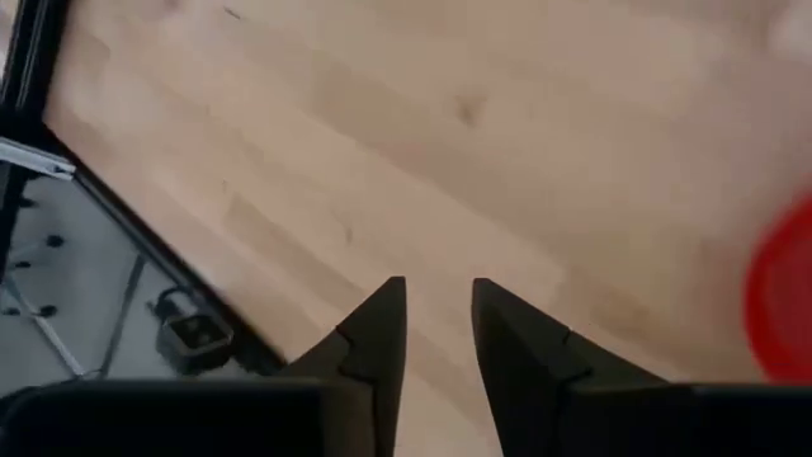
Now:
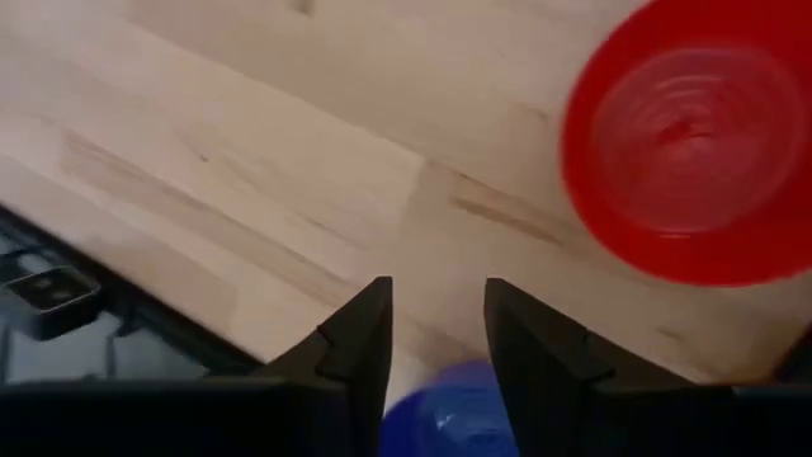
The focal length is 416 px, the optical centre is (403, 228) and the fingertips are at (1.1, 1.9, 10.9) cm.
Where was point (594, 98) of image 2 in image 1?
[772, 255]
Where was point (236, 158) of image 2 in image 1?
[379, 237]
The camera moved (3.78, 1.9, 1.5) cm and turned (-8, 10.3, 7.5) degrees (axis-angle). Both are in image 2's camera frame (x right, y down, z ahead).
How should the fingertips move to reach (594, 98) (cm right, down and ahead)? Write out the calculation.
In image 1: (772, 255)
Lens distortion: small
Without the rotation = (772, 255) rotated by (8, -10.3, -7.5) degrees = (655, 159)
Shift in x = 655 - 594 = 61 px
Pixels from centre = 655 - 403 = 252 px
Depth = (focal length × move right - pixels from centre × move ahead) / shift = (416 × 3.78 - 252 × 1.5) / 61 = (1572.48 - 378) / 61 = 1194.48 / 61 = 19.6 cm
Right of the camera = (x - centre x) × depth / focal length = (594 - 403) × 19.6 / 416 = 9.0 cm
Down from the camera = (y - centre y) × depth / focal length = (98 - 228) × 19.6 / 416 = -6.1 cm
Offset = (right, down, depth) - fingertips = (9.0, -6.1, 19.6) - (1.1, 1.9, 10.9) = (7.9, -8.0, 8.7) cm
Between the fingers? no
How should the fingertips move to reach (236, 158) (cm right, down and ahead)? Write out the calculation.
In image 1: (379, 237)
Lens distortion: small
Without the rotation = (379, 237) rotated by (8, -10.3, -7.5) degrees = (300, 186)
Shift in x = 300 - 236 = 64 px
Pixels from centre = 300 - 403 = -103 px
Depth = (focal length × move right - pixels from centre × move ahead) / shift = (416 × 3.78 - (-103) × 1.5) / 64 = (1572.48 - (-154.5)) / 64 = 1726.98 / 64 = 27.0 cm
Right of the camera = (x - centre x) × depth / focal length = (236 - 403) × 27.0 / 416 = -10.8 cm
Down from the camera = (y - centre y) × depth / focal length = (158 - 228) × 27.0 / 416 = -4.5 cm
Offset = (right, down, depth) - fingertips = (-10.8, -4.5, 27.0) - (1.1, 1.9, 10.9) = (-11.9, -6.4, 16.1) cm
Between the fingers? no
